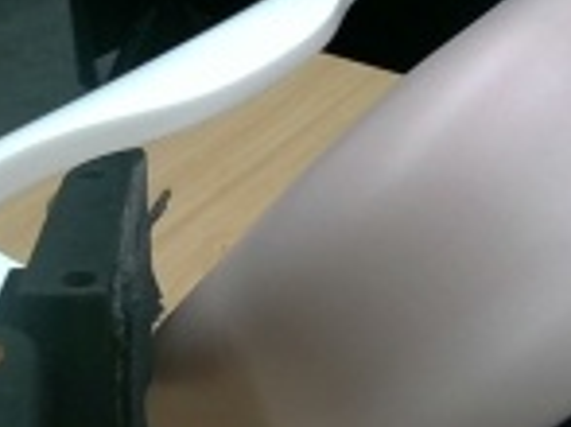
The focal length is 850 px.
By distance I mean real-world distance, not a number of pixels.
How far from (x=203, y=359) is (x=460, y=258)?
1.21 inches

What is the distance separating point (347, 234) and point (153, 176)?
0.47 metres

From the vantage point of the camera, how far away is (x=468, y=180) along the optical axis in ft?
0.24

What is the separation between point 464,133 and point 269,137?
0.50 meters

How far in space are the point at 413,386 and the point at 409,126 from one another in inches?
0.95

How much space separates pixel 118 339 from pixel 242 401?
0.02 m

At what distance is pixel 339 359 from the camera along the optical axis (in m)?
0.08

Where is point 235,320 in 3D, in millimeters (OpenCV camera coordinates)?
(-5, 11, 87)

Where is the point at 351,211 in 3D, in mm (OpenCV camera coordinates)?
(6, 0, 78)

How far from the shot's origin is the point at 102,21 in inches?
58.52

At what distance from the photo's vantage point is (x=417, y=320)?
76mm

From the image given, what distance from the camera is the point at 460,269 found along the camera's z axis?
0.07m

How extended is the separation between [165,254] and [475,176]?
0.41 m

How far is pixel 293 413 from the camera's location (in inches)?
3.37

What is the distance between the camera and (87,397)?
79 mm

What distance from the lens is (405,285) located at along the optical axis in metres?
0.07

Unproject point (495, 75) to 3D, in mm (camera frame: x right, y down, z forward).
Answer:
(19, -13, 80)

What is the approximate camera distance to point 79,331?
79 millimetres
